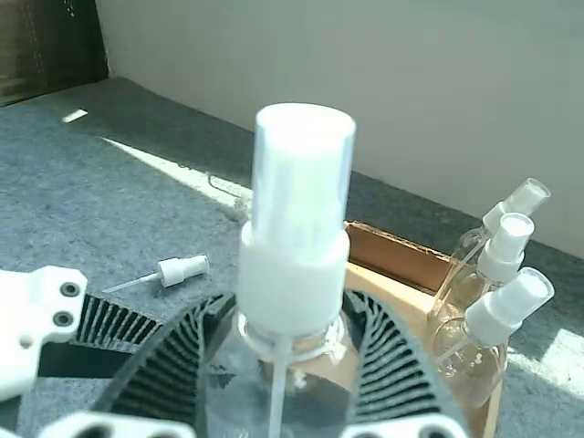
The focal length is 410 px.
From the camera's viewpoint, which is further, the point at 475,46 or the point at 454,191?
the point at 454,191

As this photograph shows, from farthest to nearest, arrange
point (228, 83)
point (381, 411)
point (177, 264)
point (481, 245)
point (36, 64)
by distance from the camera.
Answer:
point (36, 64) > point (228, 83) > point (177, 264) > point (481, 245) > point (381, 411)

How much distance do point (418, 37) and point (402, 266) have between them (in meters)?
0.23

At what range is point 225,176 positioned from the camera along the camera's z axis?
506 millimetres

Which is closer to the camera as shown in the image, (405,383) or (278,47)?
(405,383)

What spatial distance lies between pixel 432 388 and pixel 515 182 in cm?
41.6

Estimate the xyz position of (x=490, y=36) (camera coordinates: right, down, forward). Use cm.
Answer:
(17.6, -17.2, 38.6)

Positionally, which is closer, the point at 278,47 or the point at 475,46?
the point at 475,46

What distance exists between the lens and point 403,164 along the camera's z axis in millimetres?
501

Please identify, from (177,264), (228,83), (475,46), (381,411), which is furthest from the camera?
(228,83)

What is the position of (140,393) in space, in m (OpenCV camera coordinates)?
(-0.031, 0.034, 0.080)

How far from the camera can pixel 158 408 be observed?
0.08m

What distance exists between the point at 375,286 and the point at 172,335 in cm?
30.3

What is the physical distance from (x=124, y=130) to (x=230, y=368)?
1.822ft

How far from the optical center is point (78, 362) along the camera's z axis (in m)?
0.12

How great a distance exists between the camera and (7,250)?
38.0 centimetres

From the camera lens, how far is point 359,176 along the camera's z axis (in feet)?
1.75

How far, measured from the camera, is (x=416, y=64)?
1.430 feet

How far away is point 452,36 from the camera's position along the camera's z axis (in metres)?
0.41

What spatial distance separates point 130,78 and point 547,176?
2.106 feet

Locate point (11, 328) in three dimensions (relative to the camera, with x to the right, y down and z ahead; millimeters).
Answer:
(-69, 26, 97)

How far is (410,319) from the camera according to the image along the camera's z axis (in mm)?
352

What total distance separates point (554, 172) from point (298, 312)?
0.41 metres
